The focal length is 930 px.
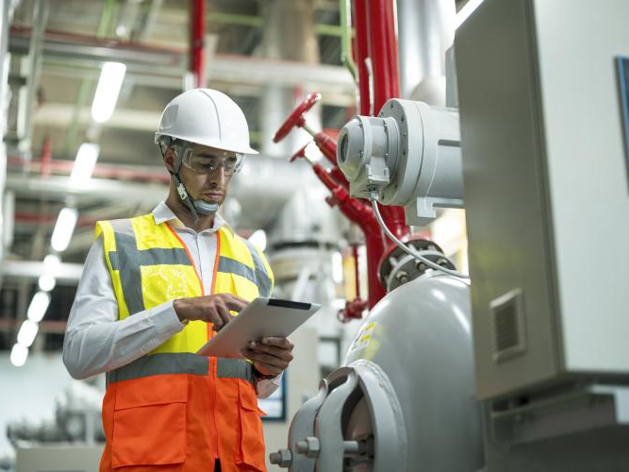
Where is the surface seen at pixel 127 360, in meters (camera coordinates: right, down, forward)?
(-0.46, 0.31, 2.30)

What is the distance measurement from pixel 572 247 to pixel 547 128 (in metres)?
0.19

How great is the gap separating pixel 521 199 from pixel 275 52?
614cm

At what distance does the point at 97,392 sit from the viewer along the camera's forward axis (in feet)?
27.3

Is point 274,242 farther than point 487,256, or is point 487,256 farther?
point 274,242

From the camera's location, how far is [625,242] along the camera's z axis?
141 cm

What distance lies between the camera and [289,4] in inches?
299

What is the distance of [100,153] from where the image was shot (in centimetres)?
980

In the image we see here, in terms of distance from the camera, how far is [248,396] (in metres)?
2.46

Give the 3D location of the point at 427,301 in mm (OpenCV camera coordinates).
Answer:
(265, 154, 2179)

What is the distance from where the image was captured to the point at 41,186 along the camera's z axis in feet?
25.9

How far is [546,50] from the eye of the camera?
148cm

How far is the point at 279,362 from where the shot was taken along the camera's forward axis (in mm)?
2356

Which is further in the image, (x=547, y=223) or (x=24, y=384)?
(x=24, y=384)

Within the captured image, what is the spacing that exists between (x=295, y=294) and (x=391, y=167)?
3957 millimetres

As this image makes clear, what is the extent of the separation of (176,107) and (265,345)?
837mm

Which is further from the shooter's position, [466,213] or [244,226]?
[244,226]

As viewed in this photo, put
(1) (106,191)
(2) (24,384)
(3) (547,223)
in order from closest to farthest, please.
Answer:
1. (3) (547,223)
2. (1) (106,191)
3. (2) (24,384)

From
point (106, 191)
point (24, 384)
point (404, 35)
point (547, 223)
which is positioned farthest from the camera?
point (24, 384)

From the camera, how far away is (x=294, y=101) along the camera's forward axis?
7.09m

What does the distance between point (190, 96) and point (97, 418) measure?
5.45 m

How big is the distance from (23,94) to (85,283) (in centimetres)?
517

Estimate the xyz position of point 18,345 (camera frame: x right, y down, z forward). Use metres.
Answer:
(-4.14, 1.52, 13.07)
